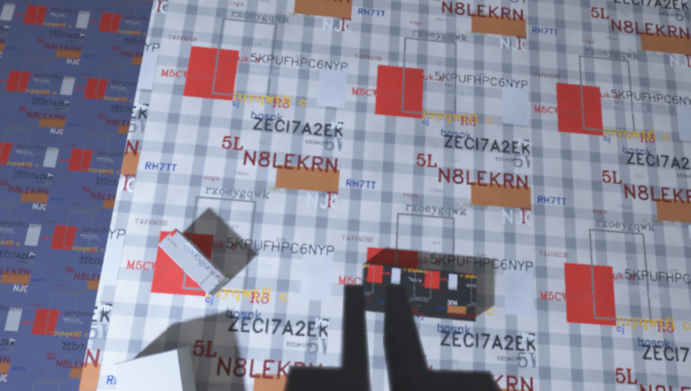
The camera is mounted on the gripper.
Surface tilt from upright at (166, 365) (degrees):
90
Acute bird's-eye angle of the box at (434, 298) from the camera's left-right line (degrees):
5
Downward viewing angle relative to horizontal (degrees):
75
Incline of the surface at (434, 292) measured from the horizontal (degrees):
0
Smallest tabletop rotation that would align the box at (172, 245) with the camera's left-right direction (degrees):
43
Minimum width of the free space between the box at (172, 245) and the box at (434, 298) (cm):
11.8
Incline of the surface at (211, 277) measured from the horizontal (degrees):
0
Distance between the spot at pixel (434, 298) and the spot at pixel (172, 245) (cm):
23.1
